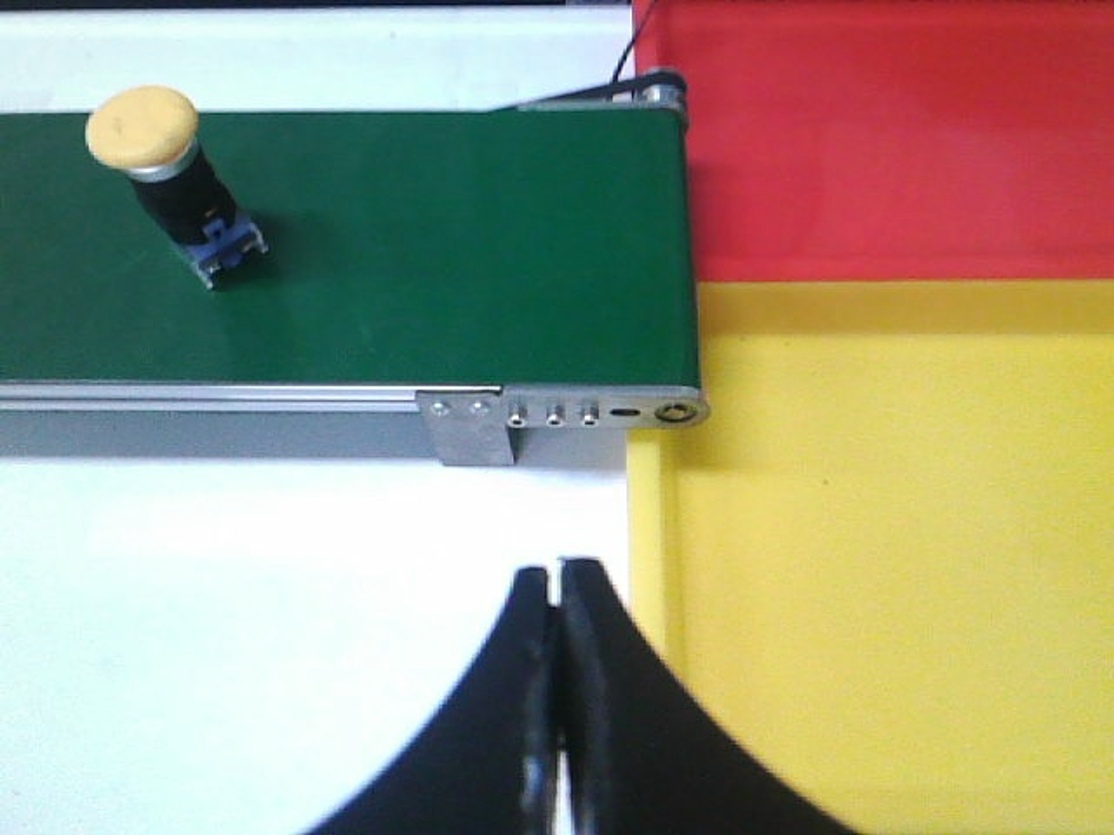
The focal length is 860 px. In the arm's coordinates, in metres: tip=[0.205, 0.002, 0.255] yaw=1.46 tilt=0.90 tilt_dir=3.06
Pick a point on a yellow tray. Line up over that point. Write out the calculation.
Yellow tray: at (888, 576)
Going straight down, the gripper lands at: (601, 811)
Error right in the image ~ 0.122 m
Error up in the image ~ 0.085 m
Image right, in the arm's axes = (cos(yaw), sin(yaw)) = (cos(1.46), sin(1.46)) = (0.111, 0.994)
Image up, in the arm's axes = (-sin(yaw), cos(yaw)) = (-0.994, 0.111)
Move = error right * image right + error up * image up = 0.122 * (0.111, 0.994) + 0.085 * (-0.994, 0.111) = (-0.071, 0.131) m
Goal = tip + move = (0.205, 0.002) + (-0.071, 0.131) = (0.134, 0.133) m
Distance to move = sqrt((-0.071)**2 + 0.131**2) = 0.149 m
Lined up before moving (within 0.02 m)? 0.149 >= 0.02, so no
